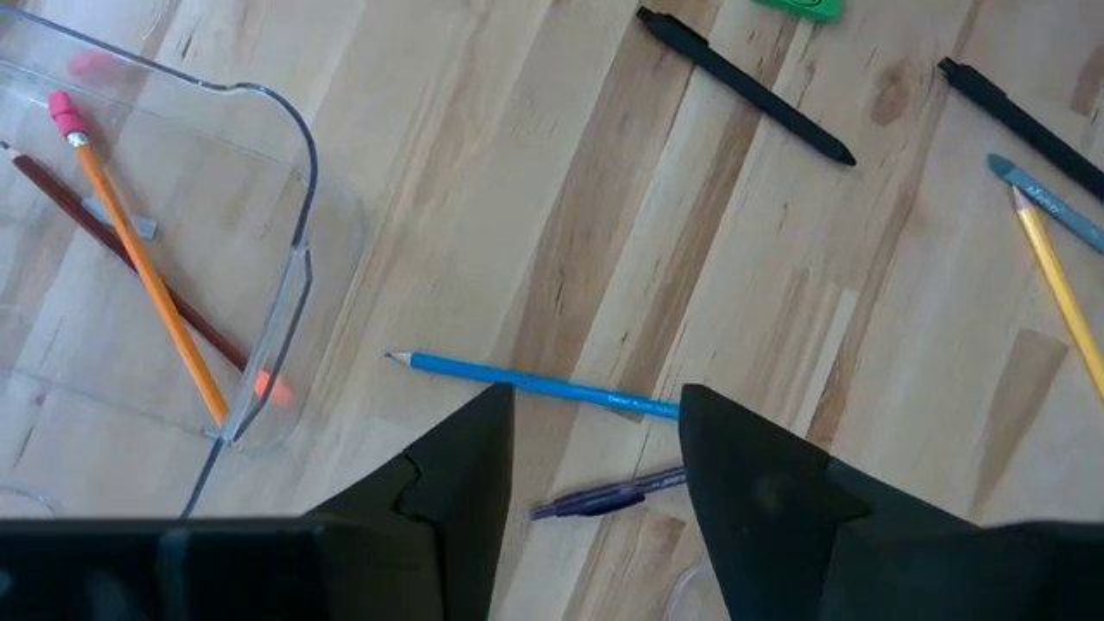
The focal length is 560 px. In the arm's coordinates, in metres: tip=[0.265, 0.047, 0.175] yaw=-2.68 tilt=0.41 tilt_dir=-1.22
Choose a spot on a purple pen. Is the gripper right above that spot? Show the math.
Purple pen: at (608, 494)
Spot straight below the gripper: (560, 370)
Error right in the picture ≈ 0.025 m
Error up in the picture ≈ -0.066 m
Picture right, in the arm's axes = (cos(yaw), sin(yaw)) = (cos(-2.68), sin(-2.68)) = (-0.895, -0.445)
Picture up, in the arm's axes = (-sin(yaw), cos(yaw)) = (0.445, -0.895)
Move = error right · picture right + error up · picture up = 0.025 · (-0.895, -0.445) + (-0.066) · (0.445, -0.895) = (-0.052, 0.048) m
Target = tip + move = (0.265, 0.047) + (-0.052, 0.048) = (0.213, 0.095) m
Length of the move = √((-0.052)² + 0.048²) = 0.071 m
Lined up (within 0.02 m)? 0.071 ≥ 0.02, so no
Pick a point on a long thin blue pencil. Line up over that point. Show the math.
Long thin blue pencil: at (532, 380)
Spot straight below the gripper: (560, 370)
Error right in the picture ≈ -0.015 m
Error up in the picture ≈ -0.005 m
Picture right, in the arm's axes = (cos(yaw), sin(yaw)) = (cos(-2.68), sin(-2.68)) = (-0.895, -0.445)
Picture up, in the arm's axes = (-sin(yaw), cos(yaw)) = (0.445, -0.895)
Move = error right · picture right + error up · picture up = -0.015 · (-0.895, -0.445) + (-0.005) · (0.445, -0.895) = (0.011, 0.011) m
Target = tip + move = (0.265, 0.047) + (0.011, 0.011) = (0.276, 0.058) m
Length of the move = √(0.011² + 0.011²) = 0.016 m
Lined up before the move (within 0.02 m)? 0.016 < 0.02, so yes
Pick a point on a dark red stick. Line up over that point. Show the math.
Dark red stick: at (85, 218)
Spot straight below the gripper: (560, 370)
Error right in the picture ≈ -0.248 m
Error up in the picture ≈ 0.080 m
Picture right, in the arm's axes = (cos(yaw), sin(yaw)) = (cos(-2.68), sin(-2.68)) = (-0.895, -0.445)
Picture up, in the arm's axes = (-sin(yaw), cos(yaw)) = (0.445, -0.895)
Move = error right · picture right + error up · picture up = -0.248 · (-0.895, -0.445) + 0.080 · (0.445, -0.895) = (0.258, 0.039) m
Target = tip + move = (0.265, 0.047) + (0.258, 0.039) = (0.523, 0.086) m
Length of the move = √(0.258² + 0.039²) = 0.261 m
Lined up before the move (within 0.02 m)? 0.261 ≥ 0.02, so no
